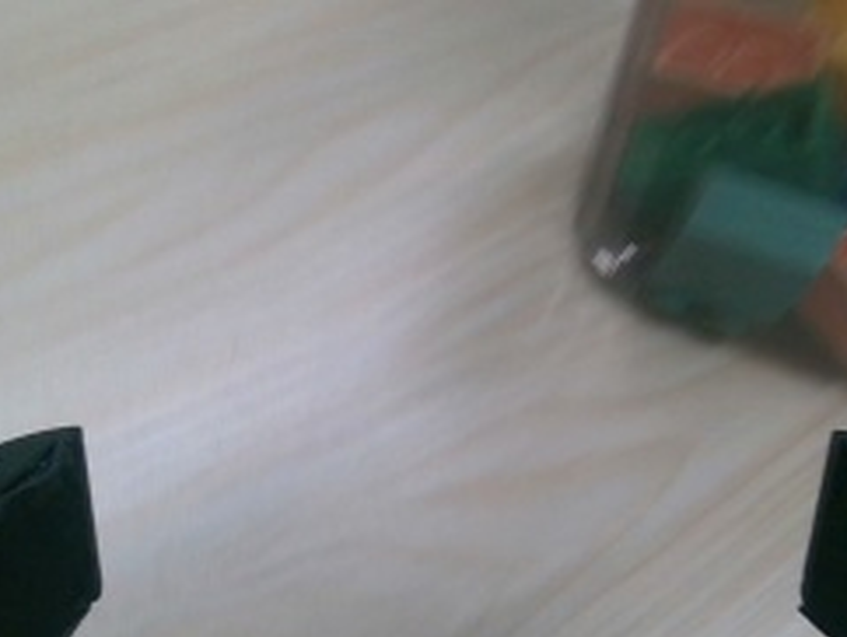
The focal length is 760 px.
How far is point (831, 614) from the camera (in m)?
0.083
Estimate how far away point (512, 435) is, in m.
0.191
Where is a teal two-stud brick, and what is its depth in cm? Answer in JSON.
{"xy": [743, 257], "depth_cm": 17.6}
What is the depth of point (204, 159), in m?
0.225
